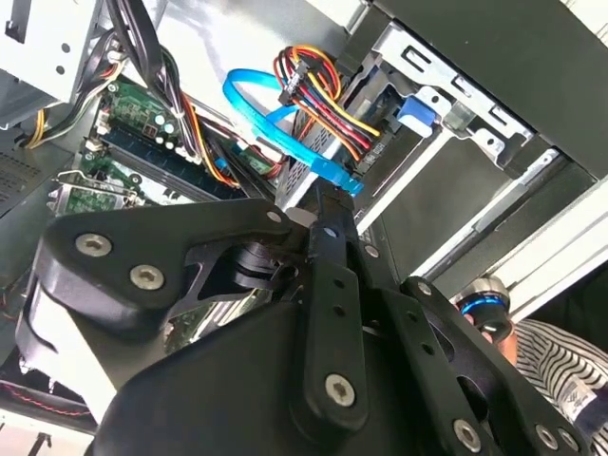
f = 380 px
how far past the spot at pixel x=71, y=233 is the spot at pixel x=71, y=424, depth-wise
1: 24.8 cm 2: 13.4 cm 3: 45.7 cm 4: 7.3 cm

1

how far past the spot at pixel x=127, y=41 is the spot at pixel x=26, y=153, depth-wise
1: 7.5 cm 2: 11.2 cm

2

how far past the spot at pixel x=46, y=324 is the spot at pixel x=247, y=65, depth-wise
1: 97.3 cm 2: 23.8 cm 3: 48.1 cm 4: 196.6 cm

2

